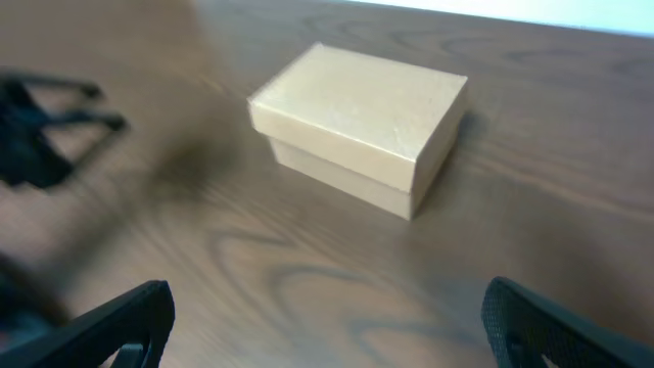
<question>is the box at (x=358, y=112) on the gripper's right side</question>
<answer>yes</answer>
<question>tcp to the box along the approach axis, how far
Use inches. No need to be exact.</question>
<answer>about 10 in</answer>
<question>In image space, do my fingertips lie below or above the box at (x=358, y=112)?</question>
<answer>below</answer>
